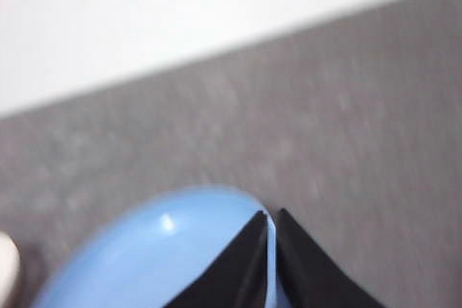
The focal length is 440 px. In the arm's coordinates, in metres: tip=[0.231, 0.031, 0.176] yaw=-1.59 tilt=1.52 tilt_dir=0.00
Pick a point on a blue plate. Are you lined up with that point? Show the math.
Blue plate: pixel (145, 271)
Where the gripper would land if lowered vertically: below the image
Gap right in the image ≈ -0.159 m
Gap up in the image ≈ 0.169 m
Image right, in the arm's axes = (cos(yaw), sin(yaw)) = (cos(-1.59), sin(-1.59)) = (-0.019, -1.000)
Image up, in the arm's axes = (-sin(yaw), cos(yaw)) = (1.000, -0.019)
Move = gap right × image right + gap up × image up = -0.159 × (-0.019, -1.000) + 0.169 × (1.000, -0.019) = (0.172, 0.156) m
New position = tip + move = (0.231, 0.031) + (0.172, 0.156) = (0.403, 0.187) m
Distance to move = √(0.172² + 0.156²) = 0.232 m
Lined up (within 0.02 m)? 0.232 ≥ 0.02, so no
